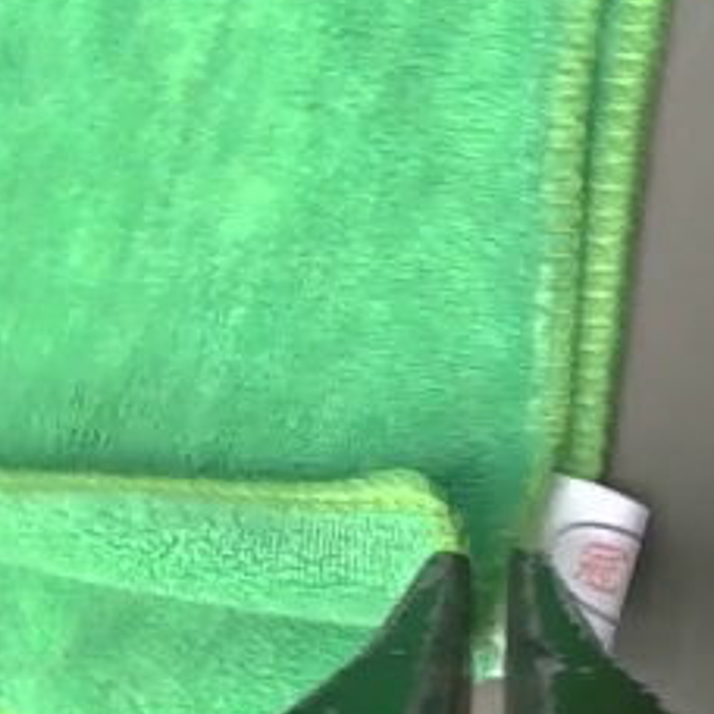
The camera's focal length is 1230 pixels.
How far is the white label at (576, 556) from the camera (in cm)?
16.5
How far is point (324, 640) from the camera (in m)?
0.182
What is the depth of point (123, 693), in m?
0.208
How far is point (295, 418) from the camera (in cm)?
18.9
